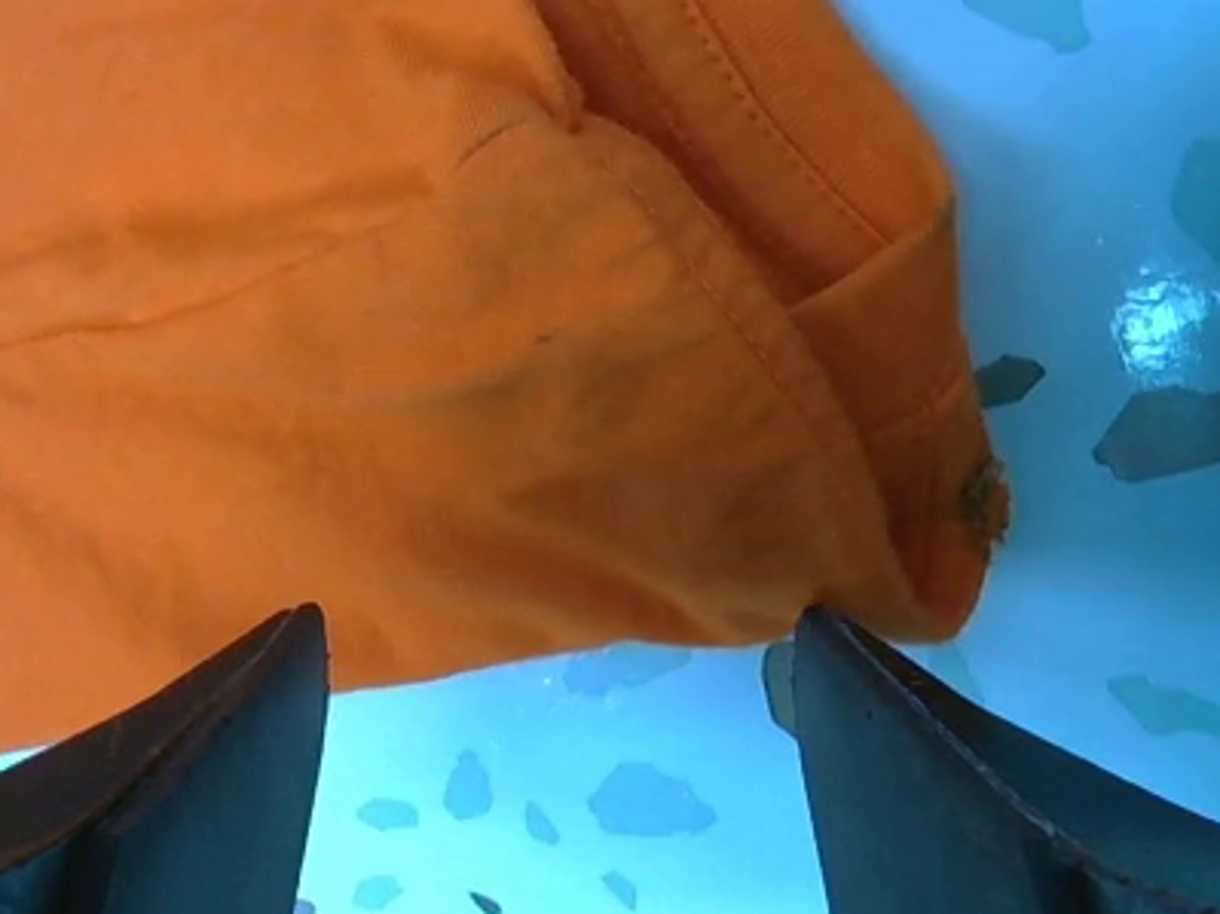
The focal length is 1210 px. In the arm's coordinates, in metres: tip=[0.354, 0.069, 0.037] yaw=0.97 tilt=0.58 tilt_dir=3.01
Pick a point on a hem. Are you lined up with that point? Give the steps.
Hem: pixel (576, 512)
Where the gripper would land: (597, 580)
Offset right in the picture ≈ -0.003 m
Offset up in the picture ≈ 0.010 m
Picture right, in the arm's axes = (cos(yaw), sin(yaw)) = (cos(0.97), sin(0.97)) = (0.565, 0.825)
Picture up, in the arm's axes = (-sin(yaw), cos(yaw)) = (-0.825, 0.565)
Move = offset right * picture right + offset up * picture up = -0.003 * (0.565, 0.825) + 0.010 * (-0.825, 0.565) = (-0.010, 0.003) m
Target = tip + move = (0.354, 0.069) + (-0.010, 0.003) = (0.344, 0.072) m
Distance to move = sqrt((-0.010)^2 + 0.003^2) = 0.010 m
Lined up (within 0.02 m)? 0.010 < 0.02, so yes
